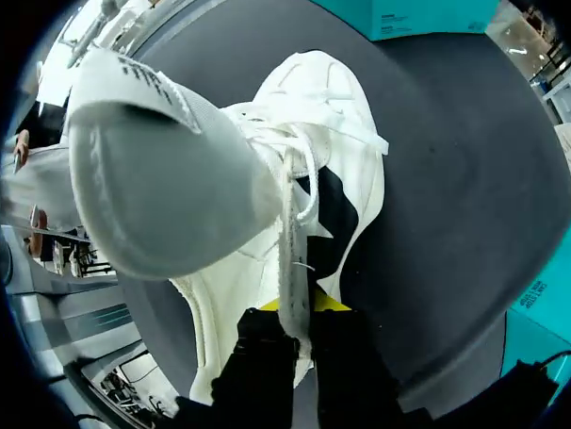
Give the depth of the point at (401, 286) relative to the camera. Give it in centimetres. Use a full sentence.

The z-distance from the camera to the point at (401, 286) is 15.9 centimetres.

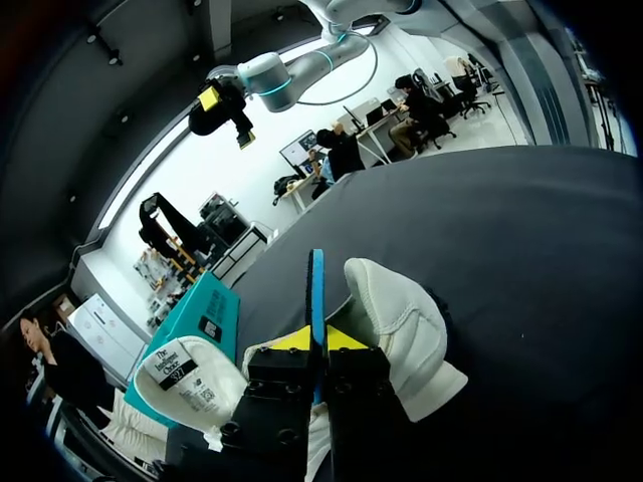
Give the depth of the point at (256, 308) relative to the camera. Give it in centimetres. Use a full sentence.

The z-distance from the camera to the point at (256, 308) is 47.5 centimetres.

